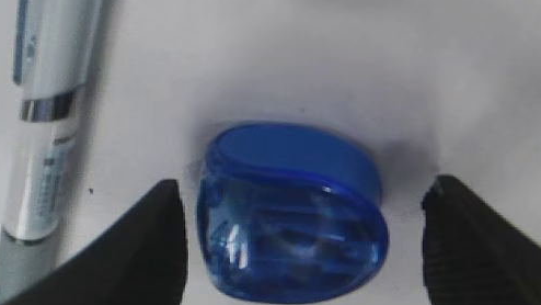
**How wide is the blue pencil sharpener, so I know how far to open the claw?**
38mm

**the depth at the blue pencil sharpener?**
109mm

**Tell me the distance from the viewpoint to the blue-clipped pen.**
108mm

